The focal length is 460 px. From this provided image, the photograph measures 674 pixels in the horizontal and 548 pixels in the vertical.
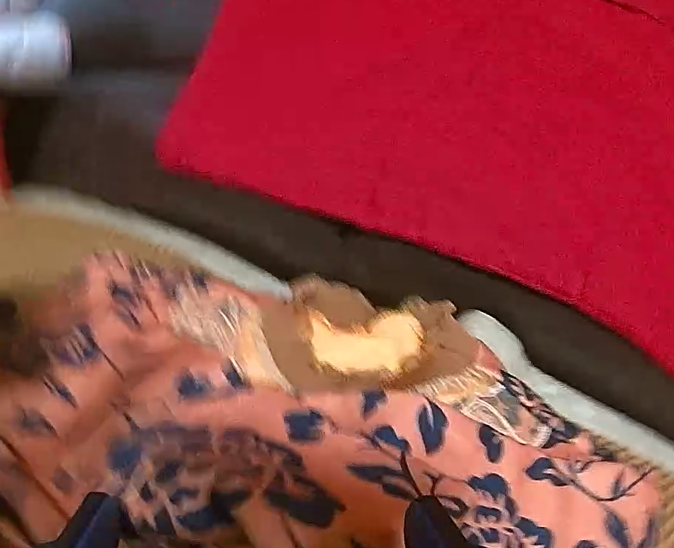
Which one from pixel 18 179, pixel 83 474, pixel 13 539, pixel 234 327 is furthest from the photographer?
pixel 18 179

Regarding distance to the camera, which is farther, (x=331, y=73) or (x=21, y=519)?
(x=331, y=73)

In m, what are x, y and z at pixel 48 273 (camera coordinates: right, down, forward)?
(-0.249, -0.010, 0.337)

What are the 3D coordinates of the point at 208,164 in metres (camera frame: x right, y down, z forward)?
(-0.134, -0.122, 0.465)

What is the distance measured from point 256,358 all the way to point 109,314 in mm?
119

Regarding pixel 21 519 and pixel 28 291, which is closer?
pixel 21 519

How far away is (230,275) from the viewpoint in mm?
410

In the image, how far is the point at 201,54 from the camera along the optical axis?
0.481 m

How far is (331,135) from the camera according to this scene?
0.436 metres

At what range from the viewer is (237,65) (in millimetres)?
467

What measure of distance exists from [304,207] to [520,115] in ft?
0.759

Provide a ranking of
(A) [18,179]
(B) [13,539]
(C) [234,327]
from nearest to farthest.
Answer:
(B) [13,539], (C) [234,327], (A) [18,179]

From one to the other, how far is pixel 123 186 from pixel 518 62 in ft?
1.527

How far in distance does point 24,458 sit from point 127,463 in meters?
0.065

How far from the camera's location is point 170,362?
26.7 cm

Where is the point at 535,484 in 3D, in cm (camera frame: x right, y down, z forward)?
(12.0, 11.1, 22.0)

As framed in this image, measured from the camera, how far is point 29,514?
160 mm

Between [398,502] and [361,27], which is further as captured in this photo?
[361,27]

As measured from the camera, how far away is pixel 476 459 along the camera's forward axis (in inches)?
8.92

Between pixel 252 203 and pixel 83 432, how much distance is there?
0.307 m

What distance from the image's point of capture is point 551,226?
1.217 feet

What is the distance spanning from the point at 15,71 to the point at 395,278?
55.1 centimetres

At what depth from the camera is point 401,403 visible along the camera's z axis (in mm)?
242
